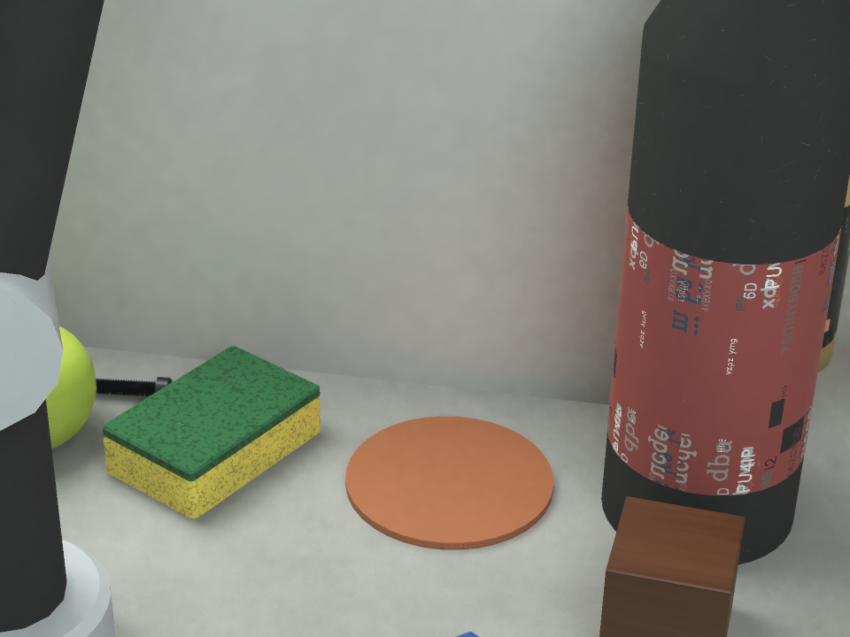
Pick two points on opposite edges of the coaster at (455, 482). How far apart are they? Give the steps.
Actual size ~ 9.6 cm
Endpoints: (345, 477), (552, 488)
Apparent size = sqrt((552 - 345)**2 + (488 - 477)**2) = 207 px
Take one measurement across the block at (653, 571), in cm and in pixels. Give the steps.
Actual size ~ 5.1 cm
Endpoints: (607, 565), (735, 584)
Apparent size = sqrt((735 - 607)**2 + (584 - 565)**2) = 129 px
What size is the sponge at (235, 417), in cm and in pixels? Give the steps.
Actual size ~ 9.6 cm
Endpoints: (129, 484), (301, 377)
Apparent size = sqrt((301 - 129)**2 + (484 - 377)**2) = 203 px
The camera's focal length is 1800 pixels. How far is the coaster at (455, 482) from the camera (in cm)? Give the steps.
Distance = focal length * actual size / apparent size = 1800 * 9.6 / 207 = 83.5 cm
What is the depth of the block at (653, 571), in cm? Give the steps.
Distance = focal length * actual size / apparent size = 1800 * 5.1 / 129 = 71.2 cm
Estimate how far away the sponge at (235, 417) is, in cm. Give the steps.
Distance = focal length * actual size / apparent size = 1800 * 9.6 / 203 = 85.1 cm
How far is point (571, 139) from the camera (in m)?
0.823
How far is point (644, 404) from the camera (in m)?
0.765
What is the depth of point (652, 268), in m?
0.731
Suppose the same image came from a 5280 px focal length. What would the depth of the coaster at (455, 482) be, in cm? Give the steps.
Distance = focal length * actual size / apparent size = 5280 * 9.6 / 207 = 244.9 cm
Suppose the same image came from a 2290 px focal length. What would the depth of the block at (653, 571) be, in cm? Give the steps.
Distance = focal length * actual size / apparent size = 2290 * 5.1 / 129 = 90.5 cm
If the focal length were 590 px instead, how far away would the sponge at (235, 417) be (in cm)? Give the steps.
Distance = focal length * actual size / apparent size = 590 * 9.6 / 203 = 27.9 cm
